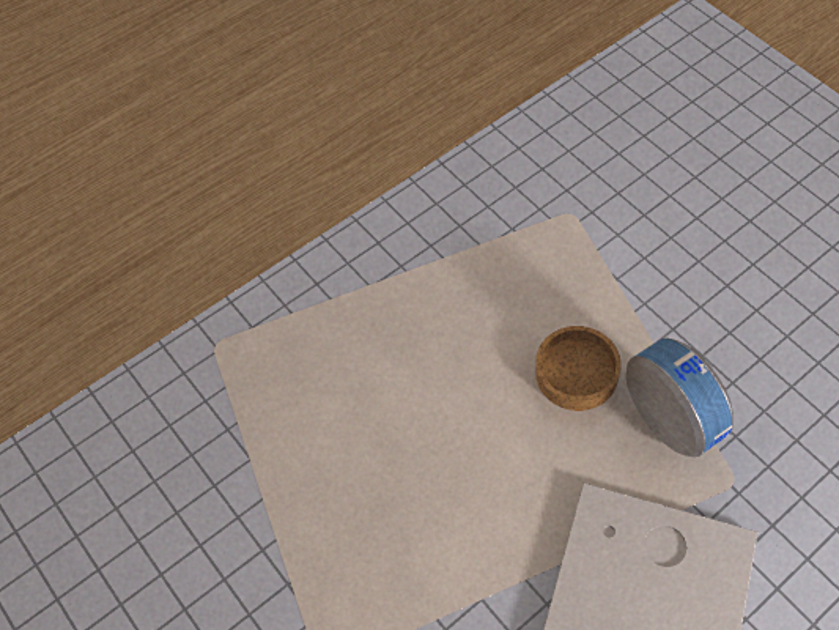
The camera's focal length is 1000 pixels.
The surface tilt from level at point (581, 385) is 0 degrees.
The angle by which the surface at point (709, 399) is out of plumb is 56 degrees.
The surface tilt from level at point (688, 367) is 1 degree.
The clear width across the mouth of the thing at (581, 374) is 6 cm.
